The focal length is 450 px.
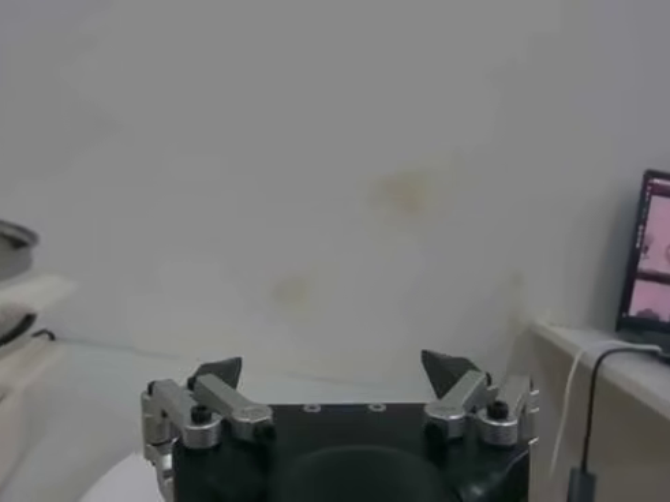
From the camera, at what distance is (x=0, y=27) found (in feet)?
2.088

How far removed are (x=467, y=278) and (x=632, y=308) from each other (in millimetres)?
240

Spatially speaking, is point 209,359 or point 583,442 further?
point 209,359

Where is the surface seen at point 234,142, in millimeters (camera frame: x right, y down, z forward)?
(-151, -161, 664)

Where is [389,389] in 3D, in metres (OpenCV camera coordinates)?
(0.087, 0.224, 0.728)

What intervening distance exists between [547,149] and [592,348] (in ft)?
0.973

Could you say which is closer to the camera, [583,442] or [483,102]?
[583,442]

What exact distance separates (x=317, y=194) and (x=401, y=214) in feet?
0.435

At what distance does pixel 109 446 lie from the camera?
1.518ft

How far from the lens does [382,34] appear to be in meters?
0.653

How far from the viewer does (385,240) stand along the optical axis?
0.698 m

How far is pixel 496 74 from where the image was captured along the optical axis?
0.670 m

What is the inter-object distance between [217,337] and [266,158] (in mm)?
290

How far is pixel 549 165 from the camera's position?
0.696m

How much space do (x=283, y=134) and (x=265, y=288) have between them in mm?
235

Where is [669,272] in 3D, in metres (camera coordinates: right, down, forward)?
(0.497, 0.032, 0.688)

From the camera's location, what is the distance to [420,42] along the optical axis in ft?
2.156

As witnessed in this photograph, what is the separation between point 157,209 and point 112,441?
0.339m

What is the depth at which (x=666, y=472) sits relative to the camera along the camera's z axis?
1.508 ft

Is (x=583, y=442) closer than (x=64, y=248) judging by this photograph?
Yes

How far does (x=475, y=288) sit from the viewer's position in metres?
0.718
